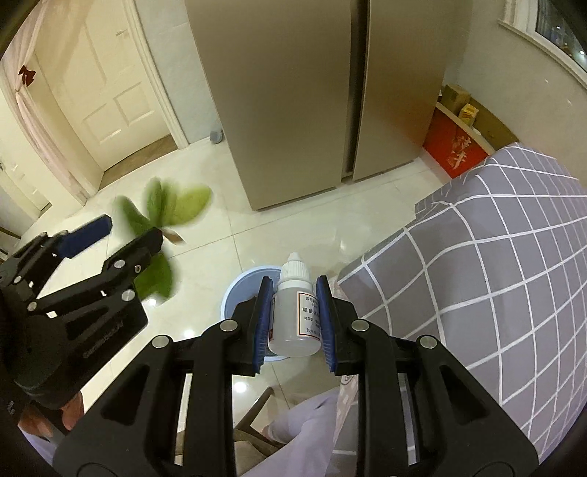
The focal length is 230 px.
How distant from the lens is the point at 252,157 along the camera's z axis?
0.725 metres

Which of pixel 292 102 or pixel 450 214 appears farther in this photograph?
pixel 292 102

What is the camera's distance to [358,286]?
0.515ft

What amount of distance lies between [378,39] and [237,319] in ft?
2.477

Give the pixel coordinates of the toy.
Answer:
(161,216)

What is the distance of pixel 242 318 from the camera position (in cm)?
8.7

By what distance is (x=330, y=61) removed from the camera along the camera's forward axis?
1.673ft

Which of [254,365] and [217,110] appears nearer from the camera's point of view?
[254,365]

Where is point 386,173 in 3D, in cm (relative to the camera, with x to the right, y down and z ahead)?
(46.1, -26.5, 106.4)

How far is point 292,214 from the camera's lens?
3.210ft

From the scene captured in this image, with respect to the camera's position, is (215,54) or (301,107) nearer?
(215,54)

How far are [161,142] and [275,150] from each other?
121.3 cm

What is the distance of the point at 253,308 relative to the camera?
92 millimetres

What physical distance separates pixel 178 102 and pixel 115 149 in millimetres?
767

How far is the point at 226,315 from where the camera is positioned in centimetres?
53.1

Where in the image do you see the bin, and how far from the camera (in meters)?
(242, 290), 0.604 meters

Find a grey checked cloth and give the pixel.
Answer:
[495, 275]

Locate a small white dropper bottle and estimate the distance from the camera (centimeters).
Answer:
(295, 312), 10.0 centimeters

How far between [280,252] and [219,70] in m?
0.673

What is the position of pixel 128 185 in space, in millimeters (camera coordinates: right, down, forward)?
(-1119, -269, 1202)

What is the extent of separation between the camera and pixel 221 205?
103.7 centimetres
